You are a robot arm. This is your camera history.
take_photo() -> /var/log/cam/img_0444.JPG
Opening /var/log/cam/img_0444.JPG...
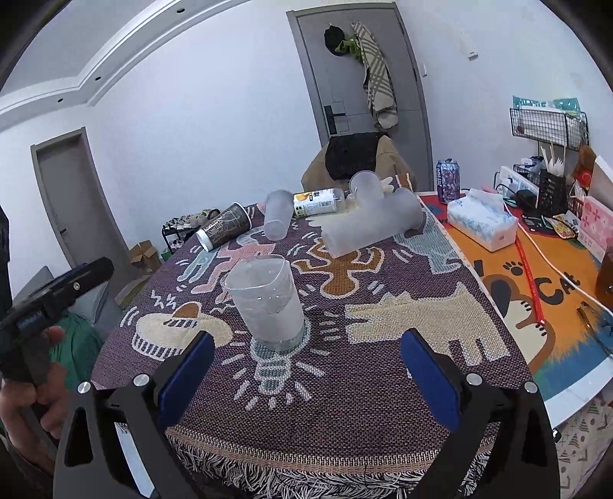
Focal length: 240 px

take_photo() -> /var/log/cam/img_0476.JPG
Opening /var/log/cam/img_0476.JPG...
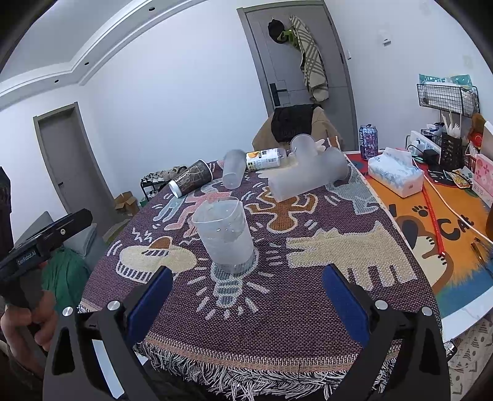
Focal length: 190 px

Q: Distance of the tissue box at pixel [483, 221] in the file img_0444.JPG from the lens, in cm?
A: 33.2 cm
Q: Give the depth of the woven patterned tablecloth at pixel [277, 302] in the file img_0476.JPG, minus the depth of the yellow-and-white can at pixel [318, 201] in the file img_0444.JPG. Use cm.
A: -36.7 cm
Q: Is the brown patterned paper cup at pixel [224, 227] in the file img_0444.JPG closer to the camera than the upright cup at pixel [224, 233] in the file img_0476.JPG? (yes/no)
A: No
